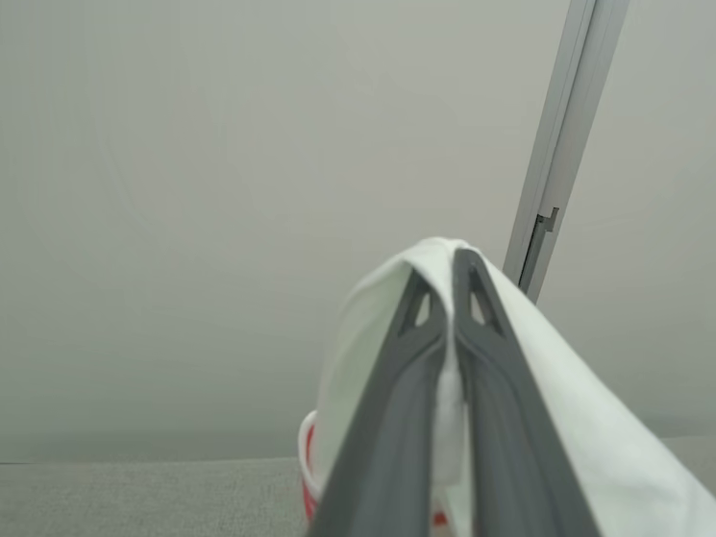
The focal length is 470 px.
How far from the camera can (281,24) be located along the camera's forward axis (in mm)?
480

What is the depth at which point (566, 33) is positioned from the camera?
0.474 m

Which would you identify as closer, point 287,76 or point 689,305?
point 287,76

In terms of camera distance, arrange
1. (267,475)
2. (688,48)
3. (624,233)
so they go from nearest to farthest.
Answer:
(267,475)
(688,48)
(624,233)

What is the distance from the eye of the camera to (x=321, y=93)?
0.510 metres

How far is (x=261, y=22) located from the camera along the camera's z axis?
48.0 centimetres

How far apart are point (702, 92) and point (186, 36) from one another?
0.593 m

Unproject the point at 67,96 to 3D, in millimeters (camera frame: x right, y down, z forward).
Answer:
(-287, -174, 518)

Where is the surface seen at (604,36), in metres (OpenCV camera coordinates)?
(0.277, -0.266, 0.475)

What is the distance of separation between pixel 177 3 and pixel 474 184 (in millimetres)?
359

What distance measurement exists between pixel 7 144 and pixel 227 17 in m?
0.264

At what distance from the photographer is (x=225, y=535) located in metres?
0.306

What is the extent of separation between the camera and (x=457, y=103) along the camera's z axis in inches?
20.10

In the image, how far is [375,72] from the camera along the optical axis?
49.8 centimetres

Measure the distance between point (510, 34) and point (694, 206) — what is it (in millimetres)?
358

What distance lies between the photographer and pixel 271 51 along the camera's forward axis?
0.492m

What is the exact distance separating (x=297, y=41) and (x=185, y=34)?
107mm

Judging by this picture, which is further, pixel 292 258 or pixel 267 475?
pixel 292 258

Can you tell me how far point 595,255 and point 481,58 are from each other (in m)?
0.313

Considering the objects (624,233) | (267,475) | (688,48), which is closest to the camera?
(267,475)

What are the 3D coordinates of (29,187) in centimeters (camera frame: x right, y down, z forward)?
(-34.4, -8.7, 56.3)

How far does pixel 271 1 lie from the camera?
0.471 meters

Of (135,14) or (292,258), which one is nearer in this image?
(135,14)
